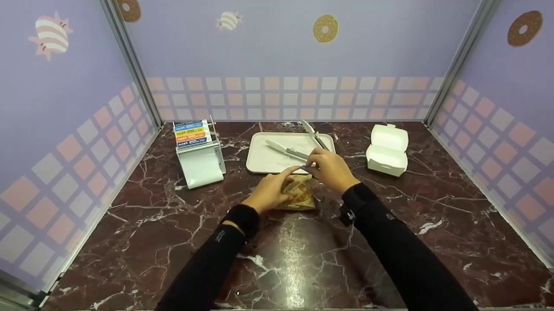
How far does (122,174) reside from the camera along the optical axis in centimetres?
79.8

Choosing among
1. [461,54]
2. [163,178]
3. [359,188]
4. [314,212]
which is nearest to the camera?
[359,188]

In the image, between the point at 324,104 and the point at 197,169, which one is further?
the point at 324,104

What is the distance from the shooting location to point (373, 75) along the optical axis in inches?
35.65

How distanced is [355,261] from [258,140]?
1.710ft

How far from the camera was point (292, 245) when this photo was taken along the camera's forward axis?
0.562m

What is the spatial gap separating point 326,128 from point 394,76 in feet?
1.098

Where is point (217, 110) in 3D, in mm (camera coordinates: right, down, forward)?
(-270, -218, 993)

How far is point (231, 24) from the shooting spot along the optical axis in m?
0.785

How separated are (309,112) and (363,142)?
0.902 feet

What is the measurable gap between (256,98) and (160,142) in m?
0.419

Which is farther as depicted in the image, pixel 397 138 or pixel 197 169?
pixel 397 138

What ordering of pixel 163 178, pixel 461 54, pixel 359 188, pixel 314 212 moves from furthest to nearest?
pixel 461 54, pixel 163 178, pixel 314 212, pixel 359 188

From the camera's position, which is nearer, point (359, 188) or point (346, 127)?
point (359, 188)

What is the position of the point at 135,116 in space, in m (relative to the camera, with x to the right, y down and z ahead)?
(-0.555, -0.169, 0.873)

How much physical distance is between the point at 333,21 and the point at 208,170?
66.1cm

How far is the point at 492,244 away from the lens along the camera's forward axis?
0.571 m

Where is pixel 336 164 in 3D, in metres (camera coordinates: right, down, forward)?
(0.139, 0.011, 0.550)

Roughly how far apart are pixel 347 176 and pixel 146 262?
51.1 cm

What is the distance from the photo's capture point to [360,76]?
90.8cm

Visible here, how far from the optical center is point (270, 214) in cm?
63.4

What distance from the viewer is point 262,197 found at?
53.4cm

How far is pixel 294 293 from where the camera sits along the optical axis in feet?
1.579
